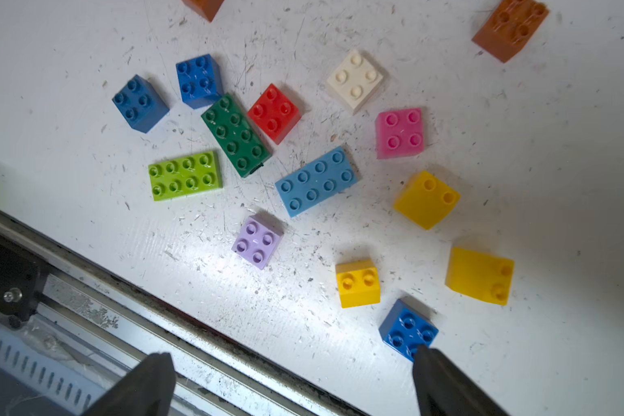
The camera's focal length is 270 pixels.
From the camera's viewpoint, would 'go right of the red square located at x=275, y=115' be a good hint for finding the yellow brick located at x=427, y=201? yes
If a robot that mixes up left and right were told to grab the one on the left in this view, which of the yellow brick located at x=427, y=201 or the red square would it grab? the yellow brick
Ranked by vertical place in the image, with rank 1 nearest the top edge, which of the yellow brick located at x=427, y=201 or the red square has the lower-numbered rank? the red square
